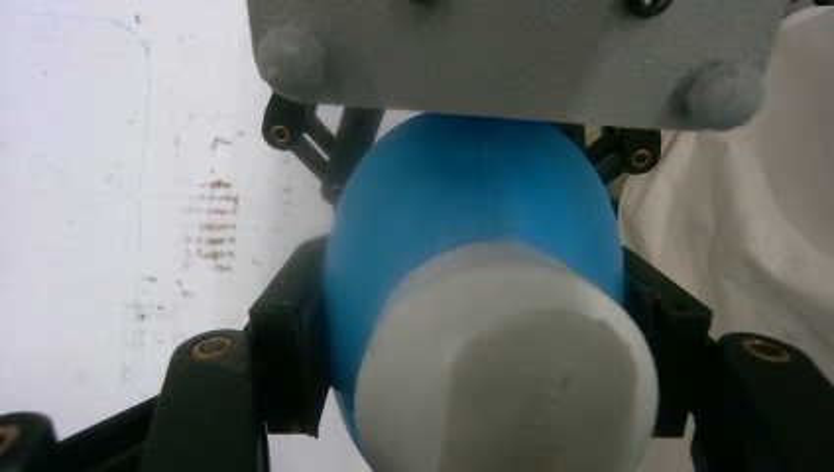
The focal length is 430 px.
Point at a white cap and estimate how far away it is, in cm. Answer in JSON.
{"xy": [508, 384], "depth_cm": 5.3}
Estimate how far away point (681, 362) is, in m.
0.074
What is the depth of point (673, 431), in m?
0.076
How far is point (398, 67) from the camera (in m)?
0.061
